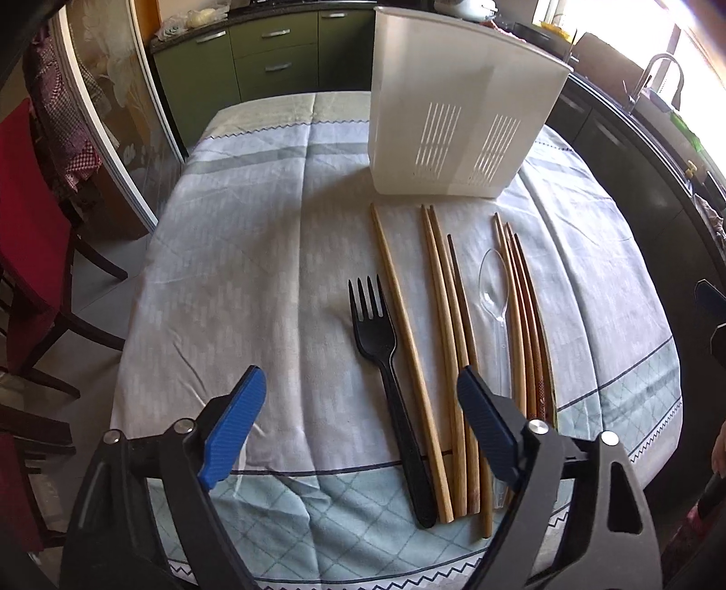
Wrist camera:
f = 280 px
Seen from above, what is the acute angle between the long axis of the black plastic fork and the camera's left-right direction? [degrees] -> 76
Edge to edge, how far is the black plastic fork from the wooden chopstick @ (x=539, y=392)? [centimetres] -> 8
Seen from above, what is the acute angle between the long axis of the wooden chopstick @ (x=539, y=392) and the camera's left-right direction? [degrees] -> 85
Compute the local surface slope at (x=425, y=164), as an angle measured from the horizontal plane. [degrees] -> 88
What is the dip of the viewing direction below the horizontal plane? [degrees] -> 64
